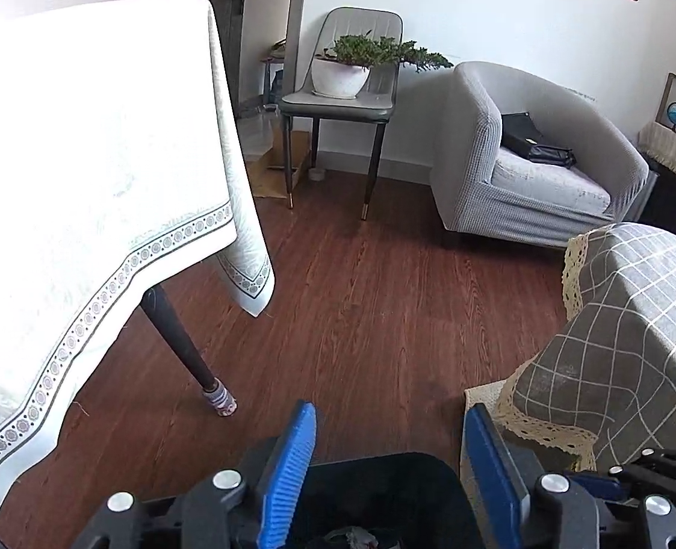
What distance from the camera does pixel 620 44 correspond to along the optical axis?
1.087 metres

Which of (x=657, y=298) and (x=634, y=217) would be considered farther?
(x=634, y=217)

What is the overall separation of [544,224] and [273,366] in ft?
3.167

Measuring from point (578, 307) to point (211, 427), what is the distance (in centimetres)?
69.7

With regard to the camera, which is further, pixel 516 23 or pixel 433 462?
pixel 516 23

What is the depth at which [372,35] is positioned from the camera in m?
1.337

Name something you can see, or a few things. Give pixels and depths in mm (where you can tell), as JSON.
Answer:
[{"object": "wooden floor", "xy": [390, 303], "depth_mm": 1034}, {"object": "pale patterned cloth", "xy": [59, 218]}, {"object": "checked grey sofa cover", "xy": [649, 339], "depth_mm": 224}, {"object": "potted plant", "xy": [342, 74], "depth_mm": 1223}, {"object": "grey armchair", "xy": [546, 183], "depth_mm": 1023}]

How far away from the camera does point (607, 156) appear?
1044 millimetres

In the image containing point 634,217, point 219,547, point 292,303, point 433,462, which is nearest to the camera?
point 219,547

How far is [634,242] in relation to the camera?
34.8cm

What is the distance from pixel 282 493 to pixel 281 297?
95.9cm

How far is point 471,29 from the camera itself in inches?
50.68

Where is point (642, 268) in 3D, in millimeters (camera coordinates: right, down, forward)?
(330, -17, 305)

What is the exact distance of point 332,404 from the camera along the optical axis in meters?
0.757

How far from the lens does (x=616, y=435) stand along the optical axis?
9.09 inches

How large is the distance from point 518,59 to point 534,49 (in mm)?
93

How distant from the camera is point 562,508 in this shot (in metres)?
0.057

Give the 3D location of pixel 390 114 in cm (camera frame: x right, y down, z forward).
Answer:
(16.8, -56.8, 120.9)
